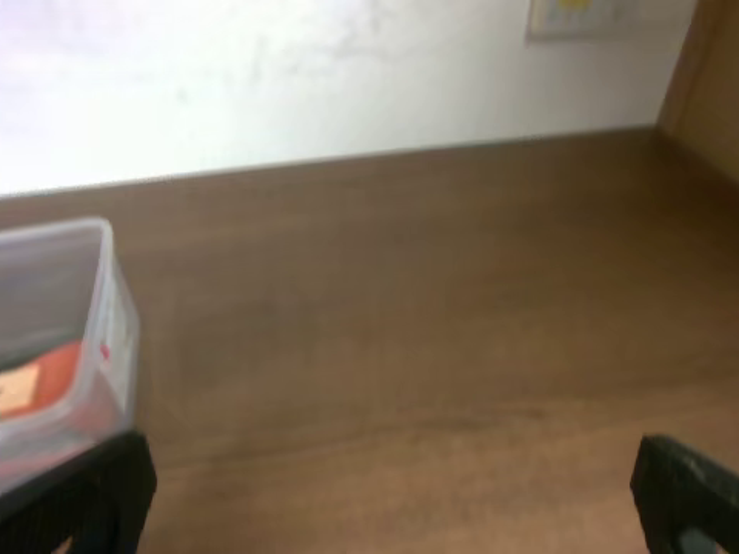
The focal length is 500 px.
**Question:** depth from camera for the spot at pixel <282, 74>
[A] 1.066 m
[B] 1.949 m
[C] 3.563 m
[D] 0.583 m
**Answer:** D

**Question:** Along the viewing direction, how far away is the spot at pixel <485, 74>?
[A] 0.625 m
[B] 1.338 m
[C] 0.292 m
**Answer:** A

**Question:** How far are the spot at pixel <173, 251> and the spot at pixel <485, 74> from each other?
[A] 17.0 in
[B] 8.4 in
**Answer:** A

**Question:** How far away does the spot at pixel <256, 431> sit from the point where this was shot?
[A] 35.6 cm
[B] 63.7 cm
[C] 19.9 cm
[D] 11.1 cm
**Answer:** A

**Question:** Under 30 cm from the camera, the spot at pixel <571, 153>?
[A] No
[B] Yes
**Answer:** A

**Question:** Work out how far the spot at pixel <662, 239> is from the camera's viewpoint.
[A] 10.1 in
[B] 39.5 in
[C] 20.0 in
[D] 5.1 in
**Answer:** C

